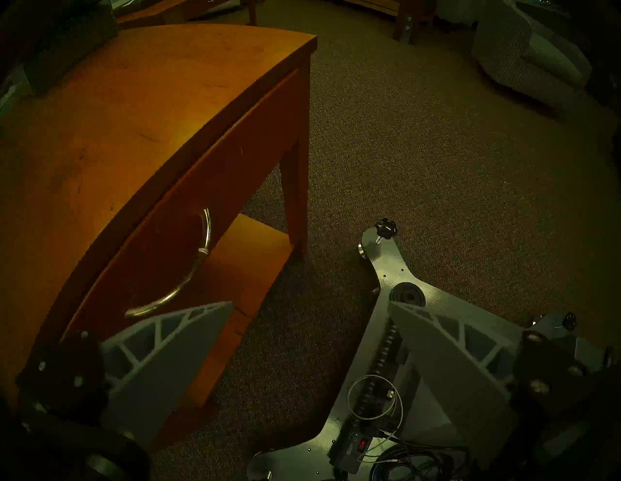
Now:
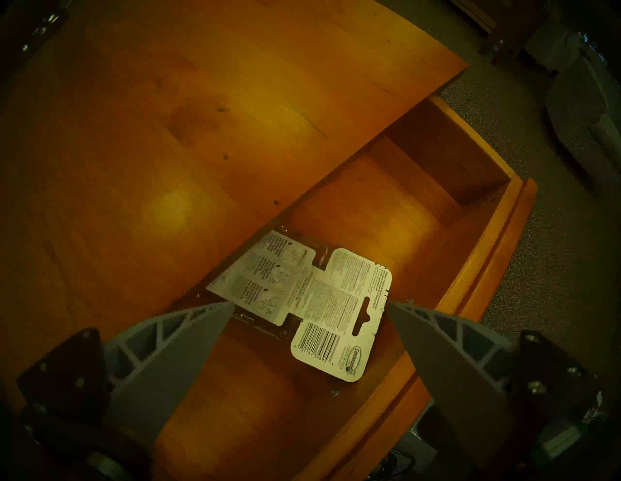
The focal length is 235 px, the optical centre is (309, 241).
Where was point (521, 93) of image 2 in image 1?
[447, 58]
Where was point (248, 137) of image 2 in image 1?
[97, 166]
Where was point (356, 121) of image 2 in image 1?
[186, 118]
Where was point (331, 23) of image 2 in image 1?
[177, 57]
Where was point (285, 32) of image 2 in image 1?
[136, 80]
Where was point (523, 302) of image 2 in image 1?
[526, 247]
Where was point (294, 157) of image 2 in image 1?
[130, 165]
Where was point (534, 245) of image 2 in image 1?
[514, 188]
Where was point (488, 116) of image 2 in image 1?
[422, 91]
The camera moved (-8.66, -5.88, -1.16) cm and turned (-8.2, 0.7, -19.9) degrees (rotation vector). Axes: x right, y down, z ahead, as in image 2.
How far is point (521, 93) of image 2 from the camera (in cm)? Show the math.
In image 1: (447, 58)
Lens distortion: too large to triangulate
Depth ≈ 135.4 cm
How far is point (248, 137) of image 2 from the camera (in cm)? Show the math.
In image 1: (97, 166)
Lens distortion: too large to triangulate
Depth ≈ 14.2 cm
